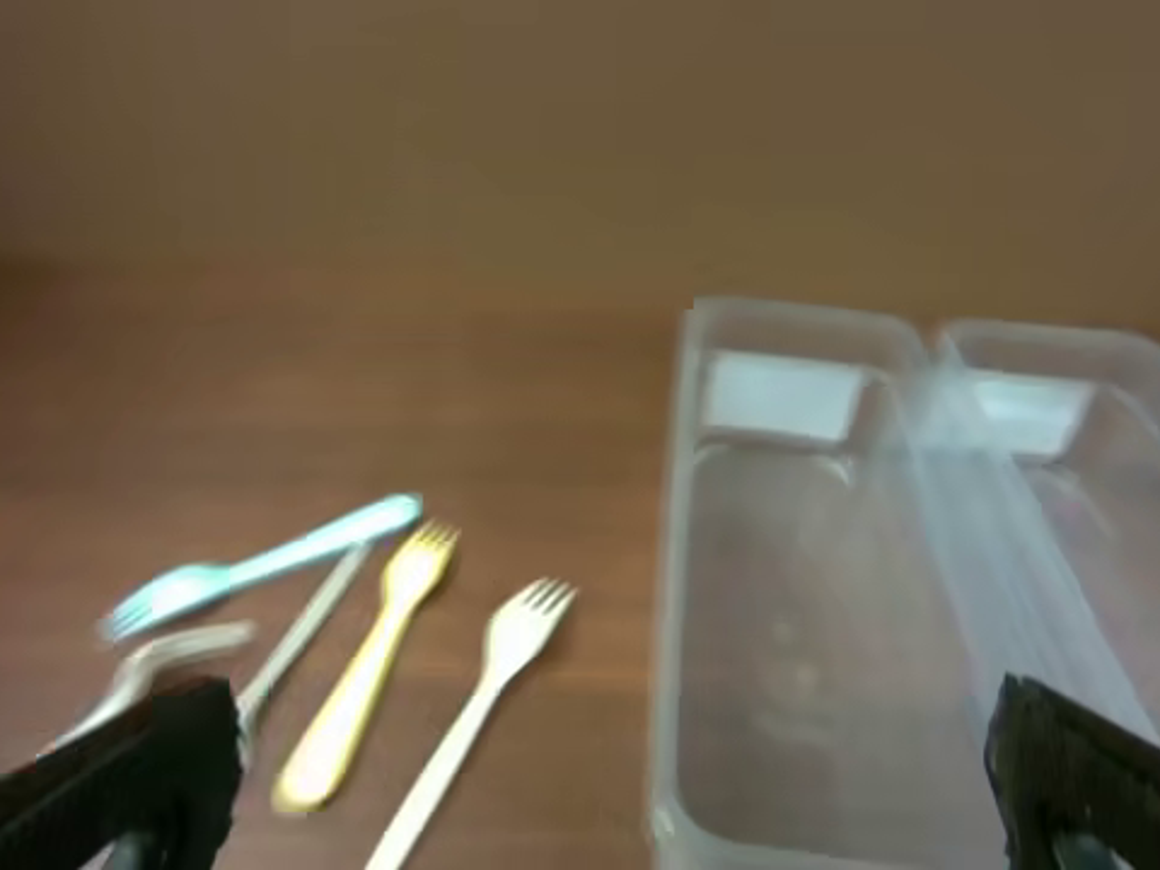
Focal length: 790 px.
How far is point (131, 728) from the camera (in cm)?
7.7
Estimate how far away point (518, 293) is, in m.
0.641
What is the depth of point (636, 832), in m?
0.315
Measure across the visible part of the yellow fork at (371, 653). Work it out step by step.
True span ≈ 16.2 cm
Edges: (292, 813), (437, 523)
Apparent span = sqrt((437 - 292)^2 + (813 - 523)^2) = 324 px
